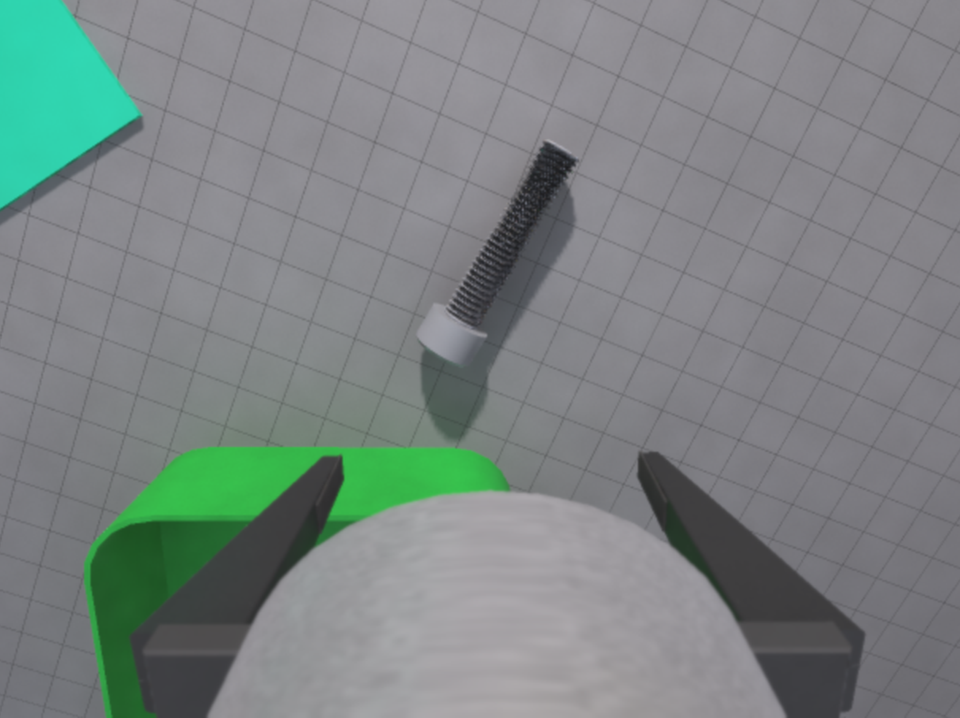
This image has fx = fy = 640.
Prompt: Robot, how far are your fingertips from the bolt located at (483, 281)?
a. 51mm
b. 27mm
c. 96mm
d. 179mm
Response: c

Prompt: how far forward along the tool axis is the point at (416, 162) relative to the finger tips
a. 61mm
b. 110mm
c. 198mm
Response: b

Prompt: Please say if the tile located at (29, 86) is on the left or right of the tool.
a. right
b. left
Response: b

